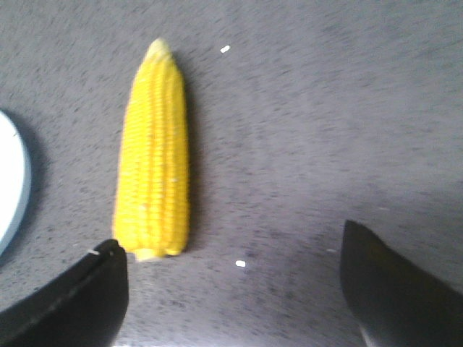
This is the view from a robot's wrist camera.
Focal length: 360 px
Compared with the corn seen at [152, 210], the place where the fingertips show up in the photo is lower.
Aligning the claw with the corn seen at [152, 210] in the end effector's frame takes 5 cm to the left and 4 cm down.
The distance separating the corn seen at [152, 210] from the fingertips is 13 cm.
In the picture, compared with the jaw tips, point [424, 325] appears lower.
